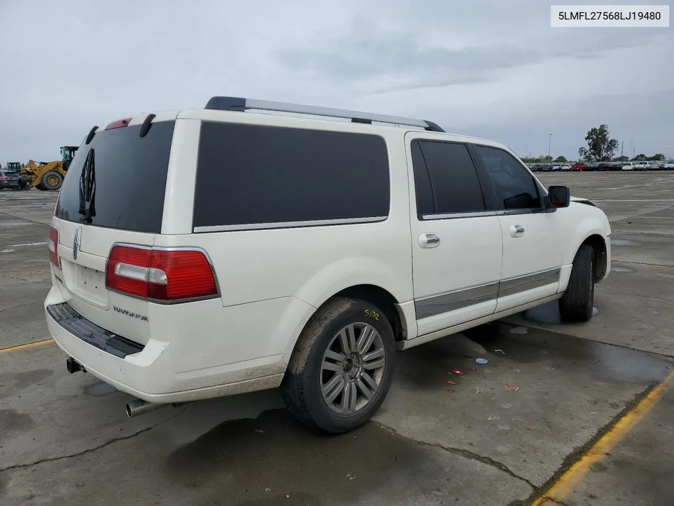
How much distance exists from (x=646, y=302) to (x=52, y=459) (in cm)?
607

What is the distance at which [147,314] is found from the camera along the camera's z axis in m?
2.51

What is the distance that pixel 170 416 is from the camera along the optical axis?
3.51 metres

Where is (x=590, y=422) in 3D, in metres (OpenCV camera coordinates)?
(1.60, 1.07, 3.31)

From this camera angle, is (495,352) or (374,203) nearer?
(374,203)

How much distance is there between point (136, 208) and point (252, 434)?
1.55 metres

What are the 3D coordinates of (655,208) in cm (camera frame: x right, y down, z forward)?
(1102, -154, 1819)

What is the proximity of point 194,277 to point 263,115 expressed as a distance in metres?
0.99

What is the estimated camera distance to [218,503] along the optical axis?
259 cm

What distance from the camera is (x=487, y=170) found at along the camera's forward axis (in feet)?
13.8

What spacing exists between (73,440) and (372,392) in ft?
6.06

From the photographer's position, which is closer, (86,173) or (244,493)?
(244,493)

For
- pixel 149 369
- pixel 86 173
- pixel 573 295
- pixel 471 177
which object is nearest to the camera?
pixel 149 369

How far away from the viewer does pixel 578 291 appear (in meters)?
5.11

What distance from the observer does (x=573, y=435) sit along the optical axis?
10.4ft

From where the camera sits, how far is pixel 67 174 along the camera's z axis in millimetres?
3688

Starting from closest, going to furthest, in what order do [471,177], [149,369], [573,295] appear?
[149,369], [471,177], [573,295]

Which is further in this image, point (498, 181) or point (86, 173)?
point (498, 181)

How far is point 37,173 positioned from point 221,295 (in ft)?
120

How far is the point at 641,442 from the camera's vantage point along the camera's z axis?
305cm

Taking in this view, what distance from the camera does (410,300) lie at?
3461 millimetres

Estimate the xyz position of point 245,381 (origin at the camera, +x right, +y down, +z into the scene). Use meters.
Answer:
(-0.48, 0.67, 2.75)

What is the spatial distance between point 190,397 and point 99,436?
1.06 meters
